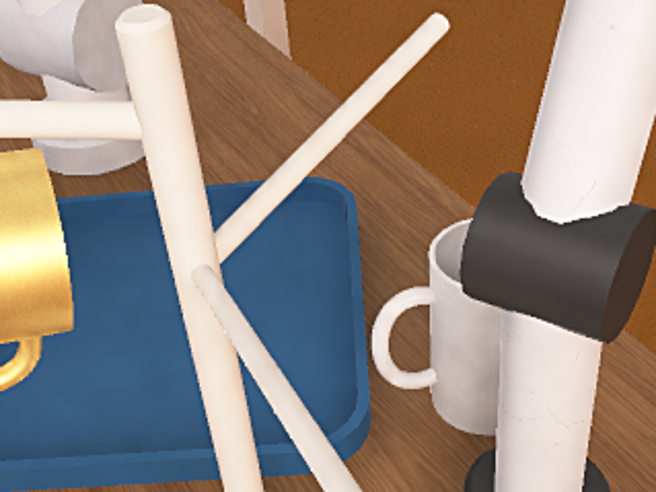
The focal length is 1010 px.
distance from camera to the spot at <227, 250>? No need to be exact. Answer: Roughly 36cm
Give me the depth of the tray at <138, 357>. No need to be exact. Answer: Roughly 68cm
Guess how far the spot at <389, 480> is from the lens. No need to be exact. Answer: Roughly 58cm
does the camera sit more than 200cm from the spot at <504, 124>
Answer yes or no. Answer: Yes
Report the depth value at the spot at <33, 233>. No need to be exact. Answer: Roughly 36cm
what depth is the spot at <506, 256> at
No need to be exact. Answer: Roughly 41cm
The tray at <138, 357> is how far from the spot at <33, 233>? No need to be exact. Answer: Roughly 32cm
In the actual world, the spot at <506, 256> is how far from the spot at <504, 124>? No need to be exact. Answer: Roughly 213cm
